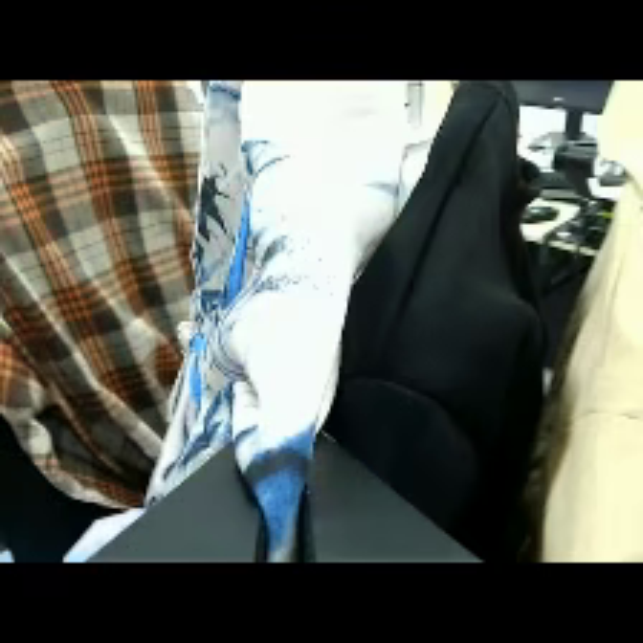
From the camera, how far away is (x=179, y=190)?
0.99 meters

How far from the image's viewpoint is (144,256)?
3.073 feet

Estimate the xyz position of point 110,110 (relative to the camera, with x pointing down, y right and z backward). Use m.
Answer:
(-0.334, -0.231, -0.899)

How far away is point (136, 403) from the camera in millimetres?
920

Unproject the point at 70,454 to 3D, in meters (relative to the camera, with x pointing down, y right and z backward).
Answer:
(0.128, -0.270, -0.849)

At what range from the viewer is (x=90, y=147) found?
0.87m

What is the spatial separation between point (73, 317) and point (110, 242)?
4.69 inches

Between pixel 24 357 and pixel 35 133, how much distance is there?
0.28 meters

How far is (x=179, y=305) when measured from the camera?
97.9cm

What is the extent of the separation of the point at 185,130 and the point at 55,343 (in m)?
0.39

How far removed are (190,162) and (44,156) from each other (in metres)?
0.24

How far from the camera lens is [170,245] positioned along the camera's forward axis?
37.87 inches

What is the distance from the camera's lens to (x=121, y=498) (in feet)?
2.89

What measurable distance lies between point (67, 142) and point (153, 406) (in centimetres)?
37.0

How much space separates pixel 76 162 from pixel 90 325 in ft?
0.70

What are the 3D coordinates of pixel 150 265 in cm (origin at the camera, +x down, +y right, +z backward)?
(-12.9, -18.5, -94.2)

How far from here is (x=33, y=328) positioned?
79.8 centimetres

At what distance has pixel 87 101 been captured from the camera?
868mm
